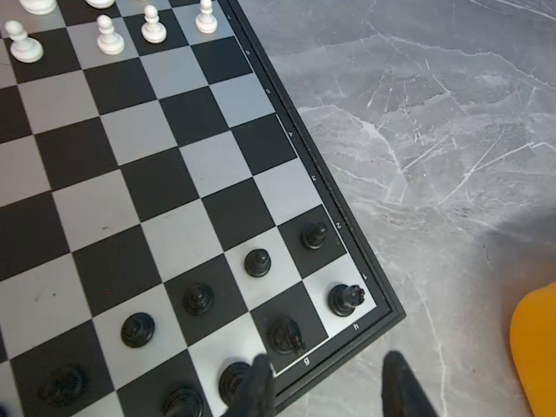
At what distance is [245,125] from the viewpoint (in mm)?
260

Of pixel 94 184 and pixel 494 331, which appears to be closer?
pixel 94 184

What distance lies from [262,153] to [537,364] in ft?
0.737

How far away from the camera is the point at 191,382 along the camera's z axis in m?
0.209

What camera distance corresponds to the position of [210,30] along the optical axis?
0.279 metres

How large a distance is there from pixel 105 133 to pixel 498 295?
0.302 m

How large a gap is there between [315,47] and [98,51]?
6.71 inches

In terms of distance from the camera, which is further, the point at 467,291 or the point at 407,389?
the point at 467,291

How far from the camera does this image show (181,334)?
0.215 meters

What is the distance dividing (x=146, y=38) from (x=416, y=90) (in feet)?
0.762

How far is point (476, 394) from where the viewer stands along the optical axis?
24.8cm

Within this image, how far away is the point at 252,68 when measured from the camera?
0.908ft

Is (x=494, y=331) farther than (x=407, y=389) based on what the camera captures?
Yes

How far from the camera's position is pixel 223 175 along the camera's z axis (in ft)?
0.809

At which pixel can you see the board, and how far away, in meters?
(139, 139), 0.245 meters

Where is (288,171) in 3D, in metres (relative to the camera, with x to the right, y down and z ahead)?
(0.008, -0.025, 0.254)

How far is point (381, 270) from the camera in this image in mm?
241

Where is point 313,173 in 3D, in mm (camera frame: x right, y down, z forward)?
(26, -24, 257)
